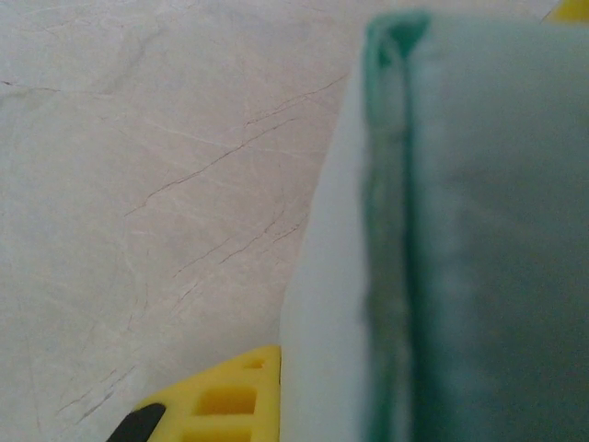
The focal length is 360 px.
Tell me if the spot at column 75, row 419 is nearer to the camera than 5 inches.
yes
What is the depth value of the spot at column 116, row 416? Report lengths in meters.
0.093 meters
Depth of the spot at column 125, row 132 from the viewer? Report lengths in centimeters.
12.5 centimeters
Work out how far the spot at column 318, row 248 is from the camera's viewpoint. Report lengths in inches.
4.8 inches
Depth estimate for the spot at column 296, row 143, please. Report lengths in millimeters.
139 millimeters
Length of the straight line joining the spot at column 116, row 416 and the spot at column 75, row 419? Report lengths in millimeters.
10 millimeters
